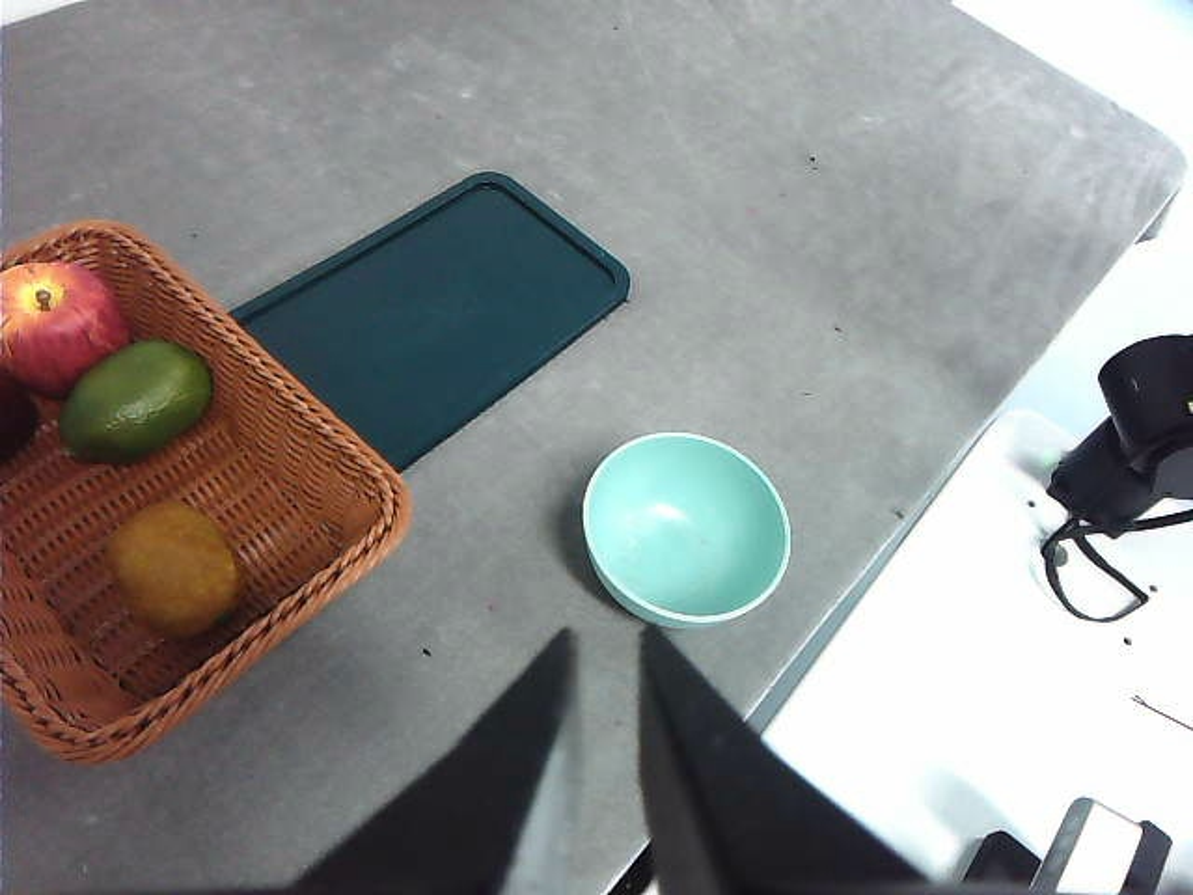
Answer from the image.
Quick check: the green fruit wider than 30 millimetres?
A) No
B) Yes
B
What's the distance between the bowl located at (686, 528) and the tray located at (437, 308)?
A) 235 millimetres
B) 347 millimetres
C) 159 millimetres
A
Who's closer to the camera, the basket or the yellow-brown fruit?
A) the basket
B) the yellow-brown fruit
B
